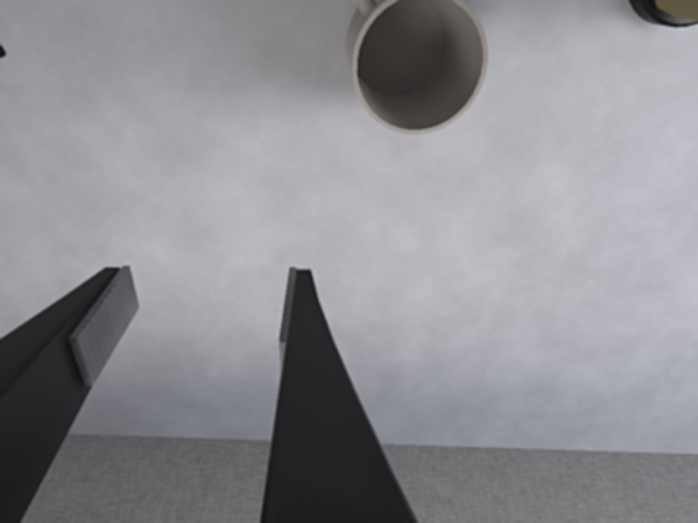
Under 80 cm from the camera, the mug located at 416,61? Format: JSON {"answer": true}
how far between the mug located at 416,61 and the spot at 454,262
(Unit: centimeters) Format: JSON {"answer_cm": 20.5}
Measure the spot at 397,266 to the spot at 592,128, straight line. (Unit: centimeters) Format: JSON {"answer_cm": 22.2}
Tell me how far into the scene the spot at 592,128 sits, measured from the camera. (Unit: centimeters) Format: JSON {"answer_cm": 42.4}
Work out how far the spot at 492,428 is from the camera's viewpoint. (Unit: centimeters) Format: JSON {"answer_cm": 63.4}
